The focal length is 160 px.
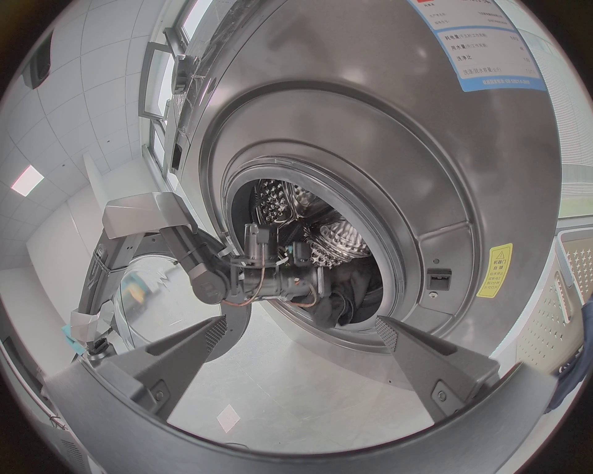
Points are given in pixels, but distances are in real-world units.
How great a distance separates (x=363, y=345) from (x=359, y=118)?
0.346 meters

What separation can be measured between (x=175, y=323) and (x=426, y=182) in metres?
0.512

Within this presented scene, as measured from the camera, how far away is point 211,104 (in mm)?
138

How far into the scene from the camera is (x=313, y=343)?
42.0cm

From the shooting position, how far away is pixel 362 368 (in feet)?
1.086

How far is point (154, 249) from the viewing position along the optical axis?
0.285 m

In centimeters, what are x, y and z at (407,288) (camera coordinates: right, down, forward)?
(11.0, 5.2, 13.5)

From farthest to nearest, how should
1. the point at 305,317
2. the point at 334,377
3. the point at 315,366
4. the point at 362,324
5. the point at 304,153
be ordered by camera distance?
the point at 315,366
the point at 334,377
the point at 305,317
the point at 362,324
the point at 304,153

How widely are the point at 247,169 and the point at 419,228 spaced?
0.184 metres

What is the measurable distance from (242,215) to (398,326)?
297 mm

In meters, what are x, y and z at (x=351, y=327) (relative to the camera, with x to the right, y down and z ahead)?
(0.092, 0.154, 0.241)

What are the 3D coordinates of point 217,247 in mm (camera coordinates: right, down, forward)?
(-185, 26, 349)

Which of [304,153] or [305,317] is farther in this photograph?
[305,317]

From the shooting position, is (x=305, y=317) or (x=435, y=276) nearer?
(x=435, y=276)

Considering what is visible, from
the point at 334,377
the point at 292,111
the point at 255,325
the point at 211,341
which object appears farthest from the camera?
the point at 255,325

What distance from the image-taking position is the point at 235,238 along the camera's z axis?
1.048ft

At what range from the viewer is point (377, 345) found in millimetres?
233

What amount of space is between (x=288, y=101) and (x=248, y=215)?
25.2 cm

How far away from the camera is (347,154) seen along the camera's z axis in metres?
0.107

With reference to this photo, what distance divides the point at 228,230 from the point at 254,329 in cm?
67.7

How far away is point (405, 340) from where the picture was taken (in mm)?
62

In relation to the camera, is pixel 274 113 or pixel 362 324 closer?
pixel 274 113

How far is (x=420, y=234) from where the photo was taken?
10.5 cm
